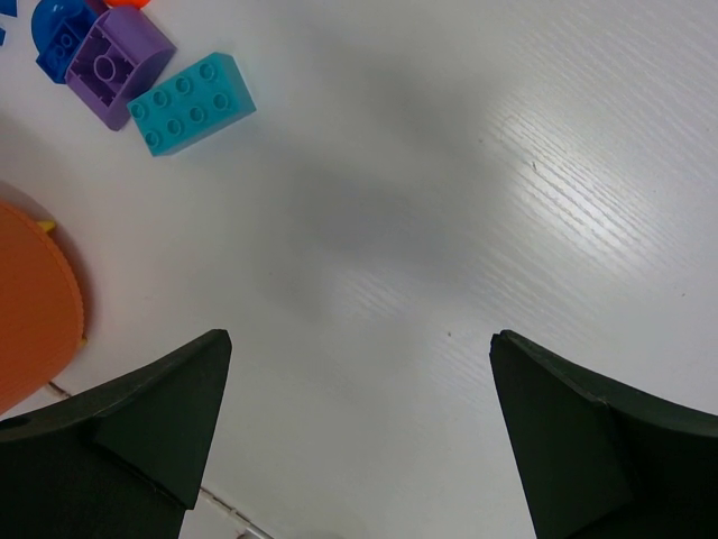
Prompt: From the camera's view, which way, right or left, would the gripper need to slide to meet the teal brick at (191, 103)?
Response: left

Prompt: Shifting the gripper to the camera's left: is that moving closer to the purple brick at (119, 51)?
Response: yes

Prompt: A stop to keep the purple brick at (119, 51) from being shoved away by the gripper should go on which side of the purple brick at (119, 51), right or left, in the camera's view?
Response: left

